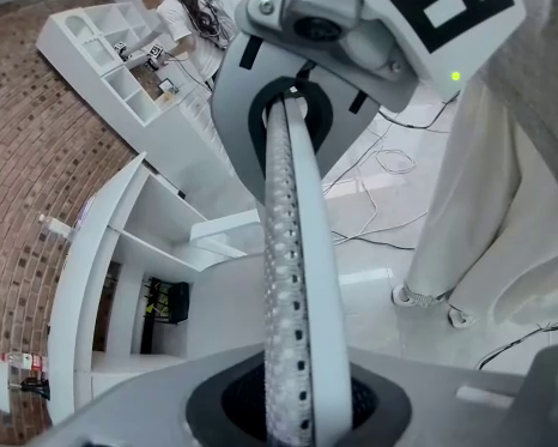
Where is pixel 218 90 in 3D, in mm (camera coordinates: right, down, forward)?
(-32, -70, 84)

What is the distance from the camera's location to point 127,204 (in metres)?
0.629

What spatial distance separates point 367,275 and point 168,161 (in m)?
1.732

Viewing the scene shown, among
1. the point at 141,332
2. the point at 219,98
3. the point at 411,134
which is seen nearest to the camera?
the point at 219,98

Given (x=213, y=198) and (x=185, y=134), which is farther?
(x=213, y=198)

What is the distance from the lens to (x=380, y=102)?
0.090m

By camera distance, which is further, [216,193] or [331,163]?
[216,193]

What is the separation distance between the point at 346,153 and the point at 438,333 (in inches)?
48.92

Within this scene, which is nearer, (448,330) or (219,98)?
(219,98)

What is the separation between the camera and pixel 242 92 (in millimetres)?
87

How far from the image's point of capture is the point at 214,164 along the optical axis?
1549mm

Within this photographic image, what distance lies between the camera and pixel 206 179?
5.449 feet

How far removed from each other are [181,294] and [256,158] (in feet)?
4.237

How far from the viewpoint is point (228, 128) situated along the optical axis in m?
0.099

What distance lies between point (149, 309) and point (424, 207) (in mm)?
1971

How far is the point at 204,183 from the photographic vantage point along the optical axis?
1.710 meters

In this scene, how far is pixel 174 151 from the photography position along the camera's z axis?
138.3 centimetres

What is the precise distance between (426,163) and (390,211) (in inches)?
20.09

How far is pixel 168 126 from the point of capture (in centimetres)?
119.9

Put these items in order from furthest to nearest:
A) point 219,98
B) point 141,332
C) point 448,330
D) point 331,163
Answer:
1. point 141,332
2. point 448,330
3. point 331,163
4. point 219,98

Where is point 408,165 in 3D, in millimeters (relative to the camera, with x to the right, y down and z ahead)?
(845, -408, 1025)

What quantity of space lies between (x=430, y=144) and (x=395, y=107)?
152.2 cm

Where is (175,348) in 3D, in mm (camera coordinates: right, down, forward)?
(-717, 808, 955)
